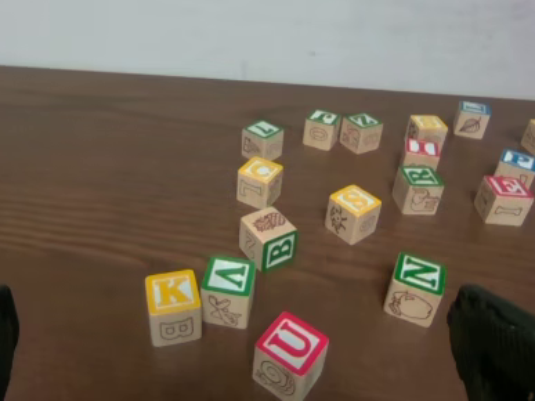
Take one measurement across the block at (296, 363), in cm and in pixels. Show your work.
Physical size ≈ 3.6 cm
Edge pixels: (260, 339), (318, 377)
Apparent size = √((318 − 260)² + (377 − 339)²) = 69 px
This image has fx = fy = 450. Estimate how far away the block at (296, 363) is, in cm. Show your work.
Distance = focal length × physical size / apparent size = 450 × 3.6 / 69 = 23.5 cm
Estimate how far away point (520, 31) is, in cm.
55.2
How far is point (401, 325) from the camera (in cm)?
28.7
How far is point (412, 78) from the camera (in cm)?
59.7
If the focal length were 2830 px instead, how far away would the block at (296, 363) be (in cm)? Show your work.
Distance = focal length × physical size / apparent size = 2830 × 3.6 / 69 = 147.7 cm
